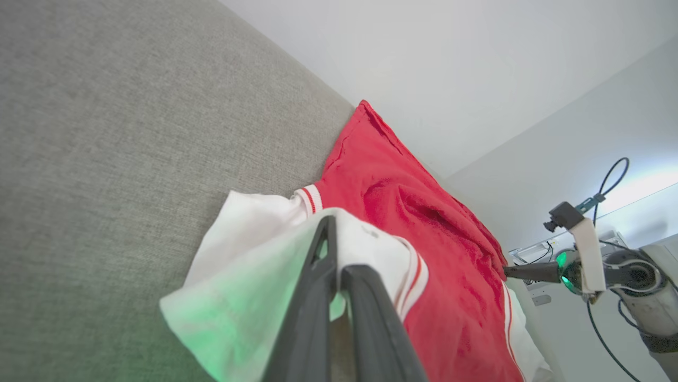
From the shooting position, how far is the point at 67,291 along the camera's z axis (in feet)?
0.298

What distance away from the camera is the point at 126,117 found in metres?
0.135

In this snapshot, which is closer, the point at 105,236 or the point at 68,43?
the point at 105,236

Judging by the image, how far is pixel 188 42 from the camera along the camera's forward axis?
0.198 m

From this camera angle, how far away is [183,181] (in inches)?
5.44

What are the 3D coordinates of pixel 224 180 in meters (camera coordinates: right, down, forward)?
(-0.066, -0.002, 0.154)

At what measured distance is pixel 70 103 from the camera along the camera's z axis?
4.72 inches

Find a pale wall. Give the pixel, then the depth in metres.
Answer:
(476, 69), 0.556 metres

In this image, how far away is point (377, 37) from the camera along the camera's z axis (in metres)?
0.484

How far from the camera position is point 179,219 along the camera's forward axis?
0.419 ft

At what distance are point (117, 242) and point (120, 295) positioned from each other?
0.022 metres

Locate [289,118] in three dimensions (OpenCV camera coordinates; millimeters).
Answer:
(-41, -58, 230)

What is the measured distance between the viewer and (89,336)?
0.090 metres

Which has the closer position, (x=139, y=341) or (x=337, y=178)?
(x=139, y=341)

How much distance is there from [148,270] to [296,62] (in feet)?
0.867

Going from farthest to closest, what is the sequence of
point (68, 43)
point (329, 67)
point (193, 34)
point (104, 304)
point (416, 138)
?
point (416, 138), point (329, 67), point (193, 34), point (68, 43), point (104, 304)

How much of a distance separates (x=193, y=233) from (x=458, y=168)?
830 millimetres

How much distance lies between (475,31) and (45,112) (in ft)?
1.988
